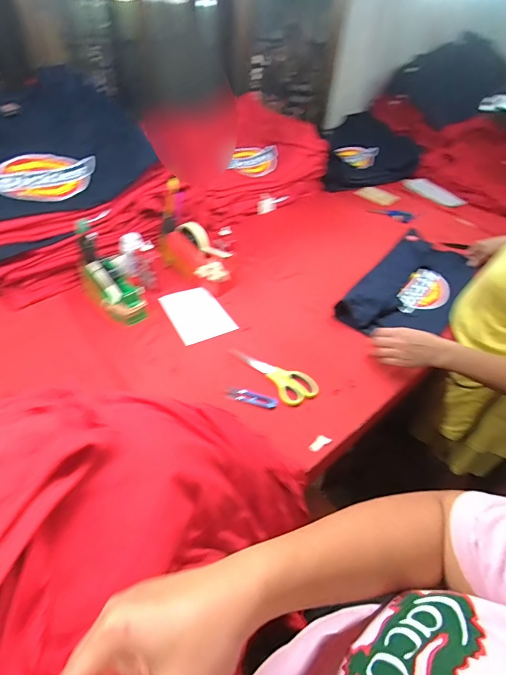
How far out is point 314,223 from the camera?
4.255 ft

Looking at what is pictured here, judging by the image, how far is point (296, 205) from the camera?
1278mm

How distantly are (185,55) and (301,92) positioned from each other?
2.273 feet

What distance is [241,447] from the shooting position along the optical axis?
1.660 ft

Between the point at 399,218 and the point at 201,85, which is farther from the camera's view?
the point at 201,85

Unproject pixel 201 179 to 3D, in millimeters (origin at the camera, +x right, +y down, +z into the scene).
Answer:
(-139, -430, 1008)

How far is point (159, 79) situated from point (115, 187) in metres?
1.073

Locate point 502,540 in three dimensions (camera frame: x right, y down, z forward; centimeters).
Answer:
(18.9, 15.4, 28.1)

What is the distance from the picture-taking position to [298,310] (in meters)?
0.883

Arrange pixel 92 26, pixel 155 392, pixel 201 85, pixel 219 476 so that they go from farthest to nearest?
pixel 201 85
pixel 92 26
pixel 155 392
pixel 219 476

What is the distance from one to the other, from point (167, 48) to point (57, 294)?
4.436 ft

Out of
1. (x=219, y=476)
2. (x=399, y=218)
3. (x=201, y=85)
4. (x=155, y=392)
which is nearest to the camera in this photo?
(x=219, y=476)

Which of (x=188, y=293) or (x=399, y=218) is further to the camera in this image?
(x=399, y=218)

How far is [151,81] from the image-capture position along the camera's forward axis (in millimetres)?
1598

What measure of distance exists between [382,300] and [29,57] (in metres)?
1.418

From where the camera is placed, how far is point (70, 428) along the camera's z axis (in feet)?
1.155

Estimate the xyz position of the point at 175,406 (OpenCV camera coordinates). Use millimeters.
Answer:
(-103, 91, 488)

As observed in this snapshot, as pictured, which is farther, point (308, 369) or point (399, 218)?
point (399, 218)

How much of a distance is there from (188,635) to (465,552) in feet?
0.732

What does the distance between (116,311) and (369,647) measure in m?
0.674

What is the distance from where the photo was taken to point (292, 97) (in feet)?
6.892

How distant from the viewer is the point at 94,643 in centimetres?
22.7

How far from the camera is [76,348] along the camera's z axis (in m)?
0.748
